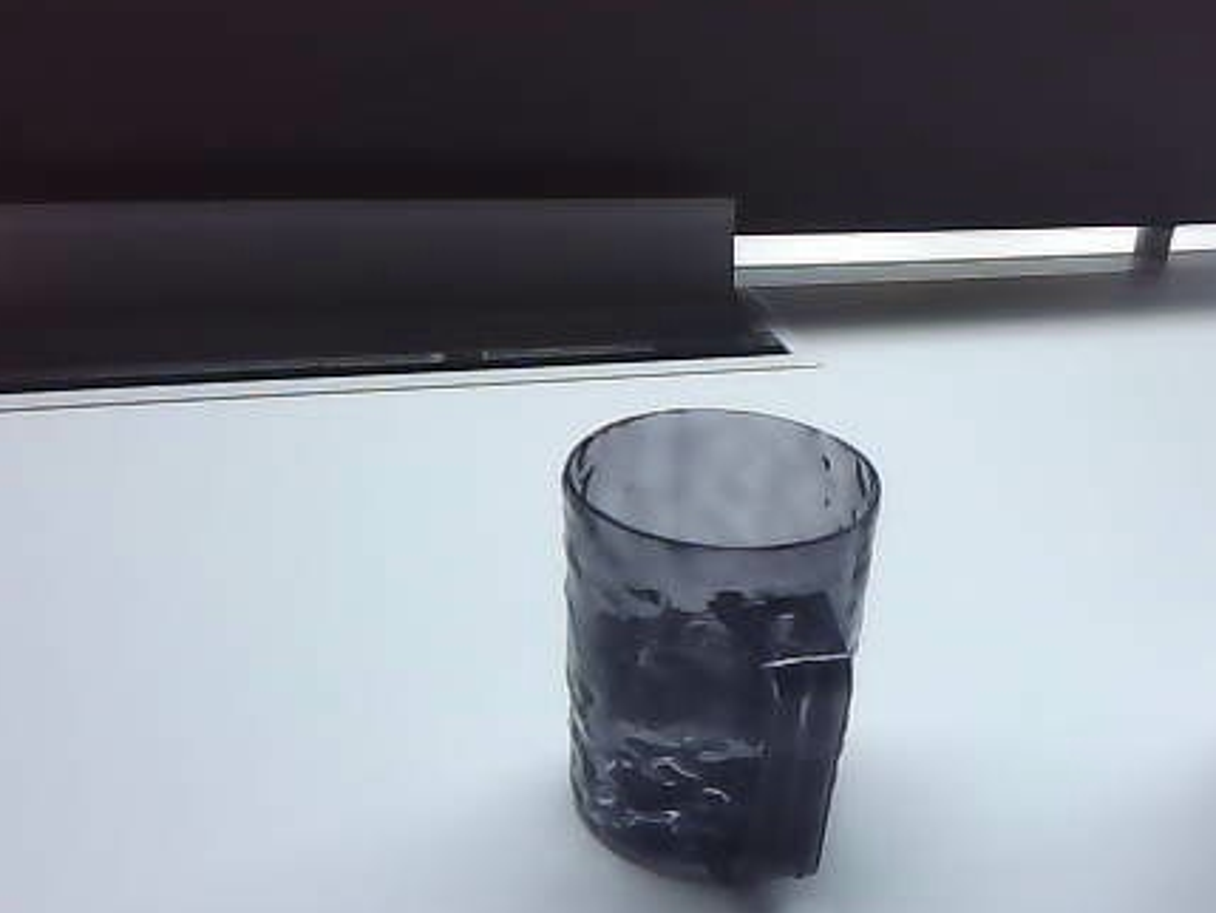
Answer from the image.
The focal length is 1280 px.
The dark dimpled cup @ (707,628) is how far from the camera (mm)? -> 288
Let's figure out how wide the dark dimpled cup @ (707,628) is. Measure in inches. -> 3
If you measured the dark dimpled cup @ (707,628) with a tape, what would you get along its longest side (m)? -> 0.12
